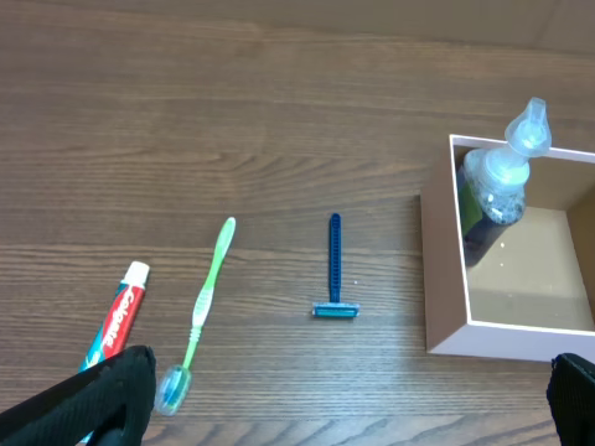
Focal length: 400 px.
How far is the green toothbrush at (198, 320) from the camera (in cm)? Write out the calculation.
Real size ≈ 18.6 cm
Edge pixels: (164, 414), (235, 220)
Apparent size = sqrt((235 - 164)^2 + (414 - 220)^2) = 207 px
Depth = focal length * real size / apparent size = 400 * 18.6 / 207 = 35.9 cm
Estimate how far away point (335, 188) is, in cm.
46.1
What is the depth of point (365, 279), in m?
0.410
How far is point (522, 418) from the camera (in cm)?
36.4
